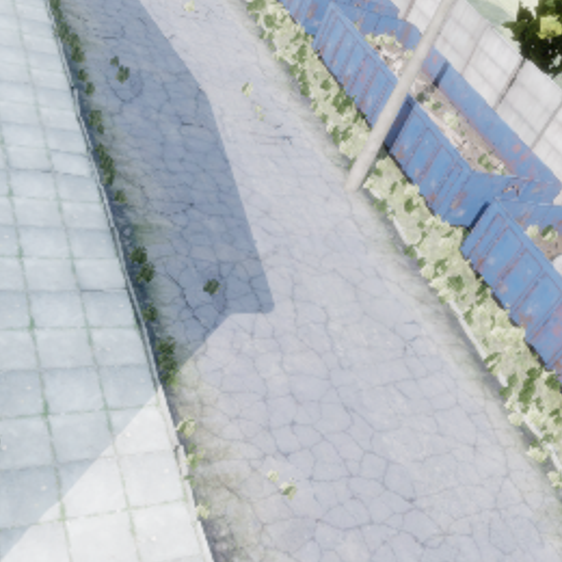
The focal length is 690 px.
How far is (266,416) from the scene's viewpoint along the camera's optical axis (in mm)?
14043

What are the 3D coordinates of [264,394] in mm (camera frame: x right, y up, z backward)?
(-282, -2351, -14447)

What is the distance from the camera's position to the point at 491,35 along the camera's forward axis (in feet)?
96.8

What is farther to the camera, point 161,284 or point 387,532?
point 161,284

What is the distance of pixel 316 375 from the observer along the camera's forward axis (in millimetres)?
15396

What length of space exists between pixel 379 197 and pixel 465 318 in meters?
5.37

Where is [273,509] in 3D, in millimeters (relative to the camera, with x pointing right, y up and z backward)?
(-90, -4090, -12495)

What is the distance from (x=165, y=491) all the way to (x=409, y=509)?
4845mm

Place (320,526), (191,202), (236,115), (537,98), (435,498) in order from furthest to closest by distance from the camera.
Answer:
(537,98) > (236,115) > (191,202) > (435,498) > (320,526)

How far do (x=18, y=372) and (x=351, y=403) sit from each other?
6701 millimetres

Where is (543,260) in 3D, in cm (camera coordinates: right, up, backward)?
(731, 57, -1855)

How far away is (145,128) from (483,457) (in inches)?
507

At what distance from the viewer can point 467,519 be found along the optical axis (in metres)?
13.9

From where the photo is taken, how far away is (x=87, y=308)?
47.6ft

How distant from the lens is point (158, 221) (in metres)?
17.4

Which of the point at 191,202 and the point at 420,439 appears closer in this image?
the point at 420,439

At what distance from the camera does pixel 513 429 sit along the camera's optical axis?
1641cm

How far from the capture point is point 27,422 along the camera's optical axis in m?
12.1

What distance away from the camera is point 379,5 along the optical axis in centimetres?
3081

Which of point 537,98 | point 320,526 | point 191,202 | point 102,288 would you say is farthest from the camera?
point 537,98

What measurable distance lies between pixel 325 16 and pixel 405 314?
15968 mm

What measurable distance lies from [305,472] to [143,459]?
3.08m
